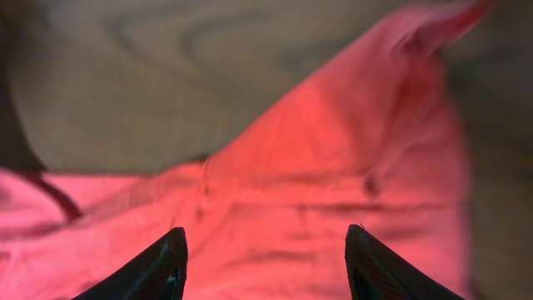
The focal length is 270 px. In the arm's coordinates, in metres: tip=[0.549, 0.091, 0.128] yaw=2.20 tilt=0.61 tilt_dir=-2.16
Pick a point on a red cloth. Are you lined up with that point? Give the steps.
Red cloth: pixel (348, 157)
Where the gripper would land, going straight down: (301, 214)
Gap right in the picture ≈ 0.038 m
Gap up in the picture ≈ 0.043 m
Picture right, in the arm's axes = (cos(yaw), sin(yaw)) = (cos(2.20), sin(2.20)) = (-0.589, 0.808)
Picture up, in the arm's axes = (-sin(yaw), cos(yaw)) = (-0.808, -0.589)
Move = gap right · picture right + gap up · picture up = 0.038 · (-0.589, 0.808) + 0.043 · (-0.808, -0.589) = (-0.057, 0.005) m
Target = tip + move = (0.549, 0.091) + (-0.057, 0.005) = (0.492, 0.096) m
Length of the move = √((-0.057)² + 0.005²) = 0.057 m
Lined up (within 0.02 m)? 0.057 ≥ 0.02, so no
